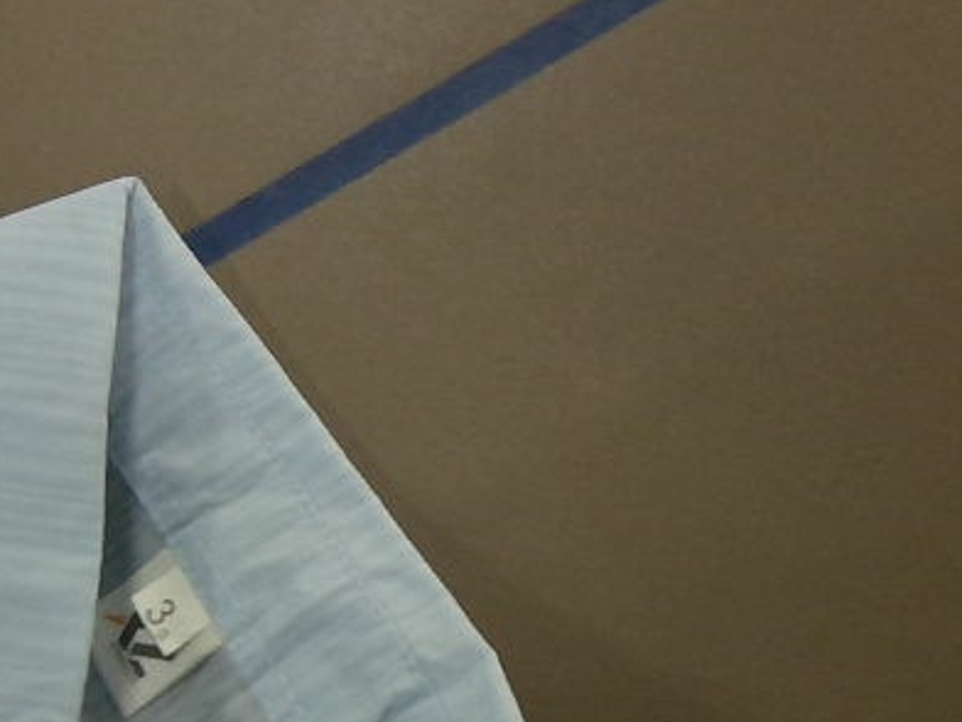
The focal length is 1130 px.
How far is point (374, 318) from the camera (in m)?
0.242
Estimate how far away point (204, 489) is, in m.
0.224
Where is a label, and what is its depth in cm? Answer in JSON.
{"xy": [155, 634], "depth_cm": 22.4}
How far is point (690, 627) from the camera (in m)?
0.219
